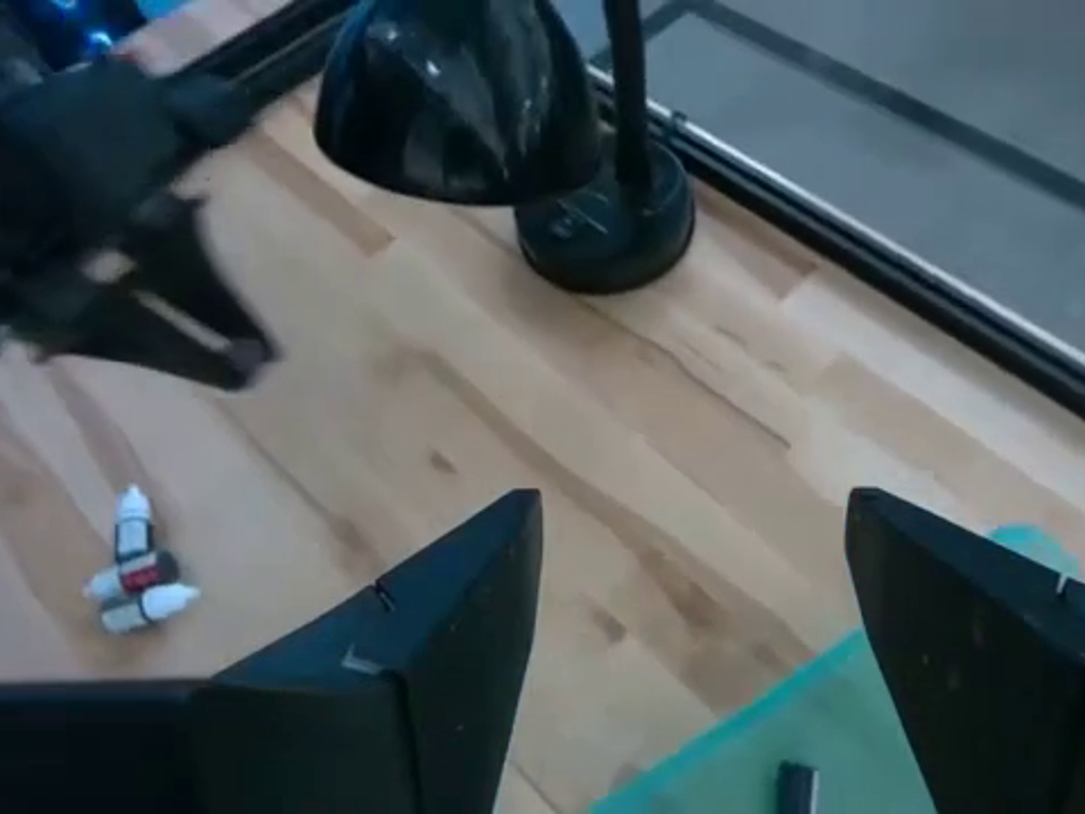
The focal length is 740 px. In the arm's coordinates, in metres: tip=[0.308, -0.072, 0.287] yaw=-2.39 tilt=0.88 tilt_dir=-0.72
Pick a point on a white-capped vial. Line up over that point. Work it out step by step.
White-capped vial: at (163, 600)
Spot straight below the gripper: (728, 732)
Gap right in the picture ≈ -0.306 m
Gap up in the picture ≈ 0.065 m
Picture right, in the arm's axes = (cos(yaw), sin(yaw)) = (cos(-2.39), sin(-2.39)) = (-0.731, -0.683)
Picture up, in the arm's axes = (-sin(yaw), cos(yaw)) = (0.683, -0.731)
Move = gap right × picture right + gap up × picture up = -0.306 × (-0.731, -0.683) + 0.065 × (0.683, -0.731) = (0.268, 0.161) m
Goal = tip + move = (0.308, -0.072) + (0.268, 0.161) = (0.576, 0.089) m
Length of the move = √(0.268² + 0.161²) = 0.313 m
Lined up before moving (within 0.02 m)? 0.313 ≥ 0.02, so no
